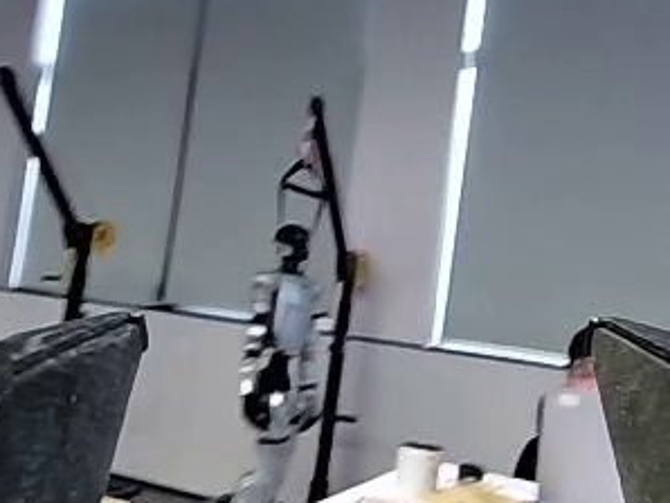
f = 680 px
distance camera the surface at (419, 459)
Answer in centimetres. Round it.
108 cm
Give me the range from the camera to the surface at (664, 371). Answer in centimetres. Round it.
8 cm
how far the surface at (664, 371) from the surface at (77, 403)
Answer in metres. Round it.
0.07 m
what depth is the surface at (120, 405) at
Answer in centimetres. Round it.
10 cm
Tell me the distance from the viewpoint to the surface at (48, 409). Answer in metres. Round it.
0.07 m
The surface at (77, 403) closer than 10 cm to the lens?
yes
